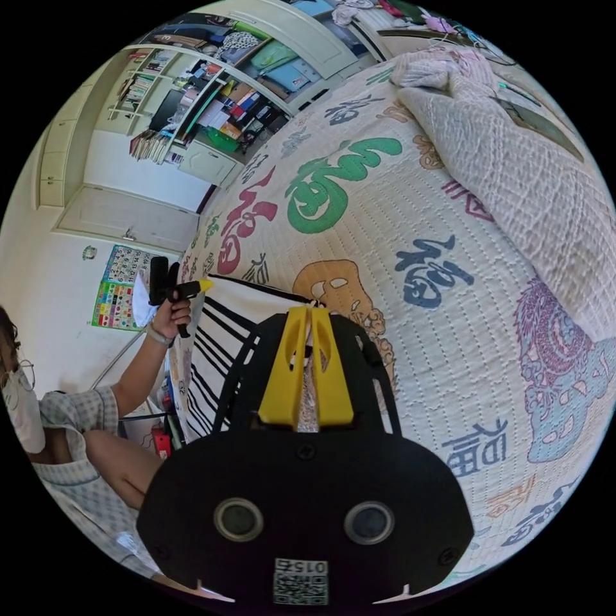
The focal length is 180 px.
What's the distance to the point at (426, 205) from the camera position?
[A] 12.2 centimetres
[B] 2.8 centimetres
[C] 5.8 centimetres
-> A
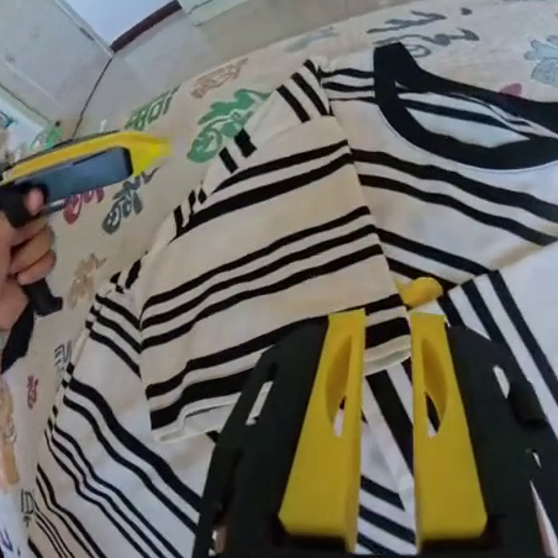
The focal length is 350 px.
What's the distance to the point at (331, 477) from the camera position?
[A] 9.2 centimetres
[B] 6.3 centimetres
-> B
